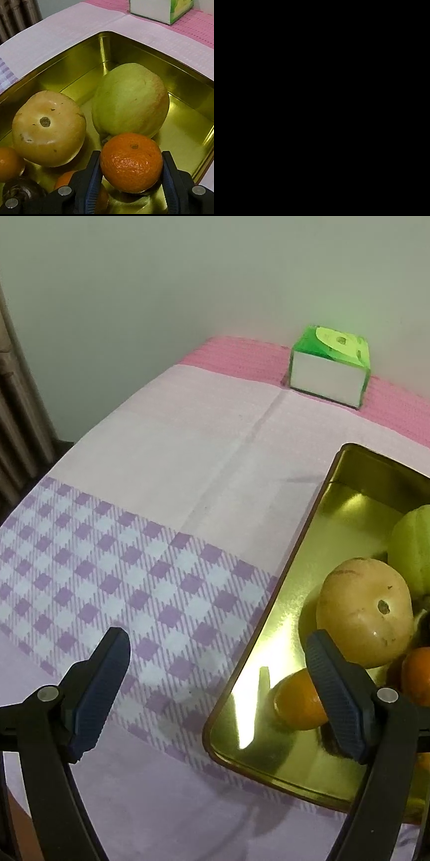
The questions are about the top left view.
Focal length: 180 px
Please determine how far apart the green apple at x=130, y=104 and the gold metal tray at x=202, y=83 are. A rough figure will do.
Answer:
That's roughly 0.08 m.
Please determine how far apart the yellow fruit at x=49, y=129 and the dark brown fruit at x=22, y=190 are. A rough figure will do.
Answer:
That's roughly 0.06 m.
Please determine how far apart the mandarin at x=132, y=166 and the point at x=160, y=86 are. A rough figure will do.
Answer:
That's roughly 0.07 m.
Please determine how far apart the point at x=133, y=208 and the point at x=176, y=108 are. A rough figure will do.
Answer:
That's roughly 0.11 m.
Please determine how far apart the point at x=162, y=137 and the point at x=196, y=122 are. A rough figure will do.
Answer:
That's roughly 0.04 m.
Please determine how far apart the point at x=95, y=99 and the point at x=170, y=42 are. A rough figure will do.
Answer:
That's roughly 0.19 m.
